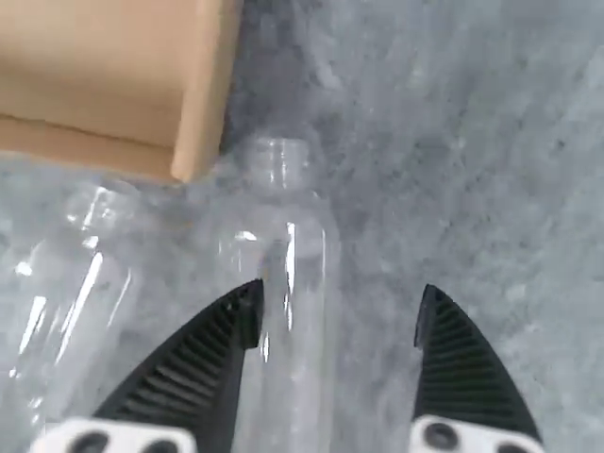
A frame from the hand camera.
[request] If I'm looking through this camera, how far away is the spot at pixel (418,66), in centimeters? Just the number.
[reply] 14.8
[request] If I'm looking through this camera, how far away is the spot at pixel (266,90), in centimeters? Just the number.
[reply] 14.7
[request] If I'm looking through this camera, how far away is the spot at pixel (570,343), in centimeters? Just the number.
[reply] 18.1
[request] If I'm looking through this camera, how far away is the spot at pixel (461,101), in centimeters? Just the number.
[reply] 15.2
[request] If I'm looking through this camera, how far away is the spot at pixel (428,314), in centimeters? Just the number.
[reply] 11.6
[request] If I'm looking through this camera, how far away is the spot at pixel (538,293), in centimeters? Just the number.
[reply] 17.4
